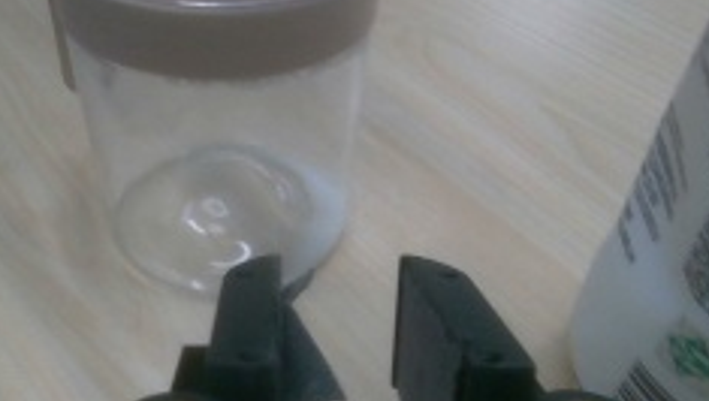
[request] Which is at less depth: the jar at pixel (218,131) or the point at (131,206)?
[reply] the jar at pixel (218,131)
[request] From this vantage point, how far off is the point at (366,254)?
[reply] 0.21 m
[request] Please report the distance between the lens and the point at (396,10).
[reply] 0.35 m
[request] Roughly how far is the point at (396,10) from the jar at pixel (218,131) in the actual scene?
[reply] 0.21 m
[request] Looking at this photo, what's the depth of the point at (321,31)?
[reply] 0.15 m
